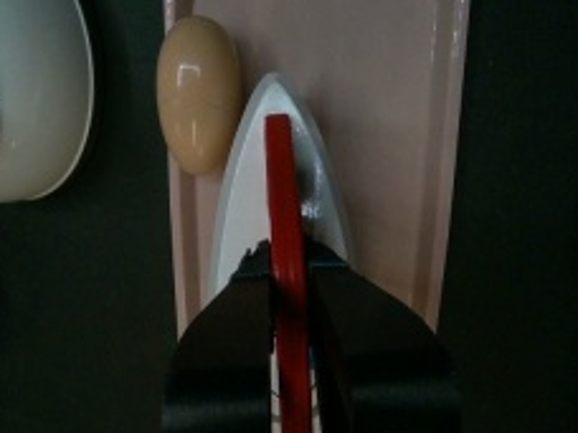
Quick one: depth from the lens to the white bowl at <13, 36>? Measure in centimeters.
Roughly 19.8 centimeters.
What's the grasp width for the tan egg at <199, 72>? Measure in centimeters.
Roughly 4.1 centimeters.
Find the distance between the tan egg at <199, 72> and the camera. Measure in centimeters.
Roughly 19.1 centimeters.
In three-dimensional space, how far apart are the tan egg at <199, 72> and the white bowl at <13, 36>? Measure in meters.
Roughly 0.096 meters.
